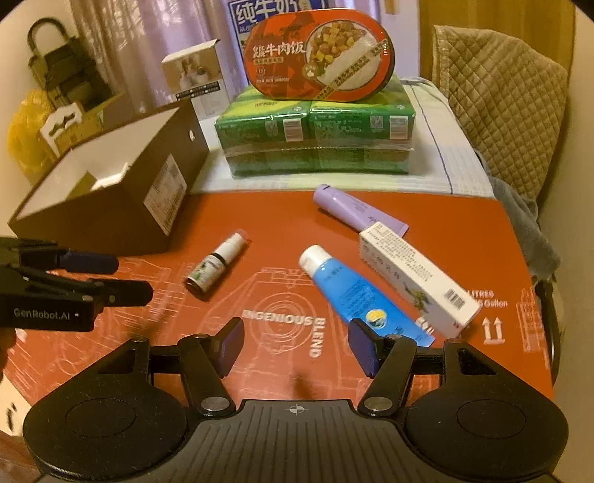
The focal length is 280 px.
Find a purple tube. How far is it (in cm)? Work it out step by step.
Location: (359, 215)
Endpoints: (352, 227), (365, 202)
Size in pixels = √((365 - 352)² + (227 - 202)²) = 28 px
Real size ≈ 3.2 cm
Depth = focal length · real size / size in pixels = 280 · 3.2 / 28 = 32.0 cm
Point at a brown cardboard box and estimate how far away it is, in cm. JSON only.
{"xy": [145, 165], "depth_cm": 29.0}
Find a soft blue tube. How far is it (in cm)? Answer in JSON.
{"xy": [353, 297], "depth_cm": 24.0}
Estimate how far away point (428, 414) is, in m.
0.050
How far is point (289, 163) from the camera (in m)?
0.374
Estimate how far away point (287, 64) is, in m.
0.310
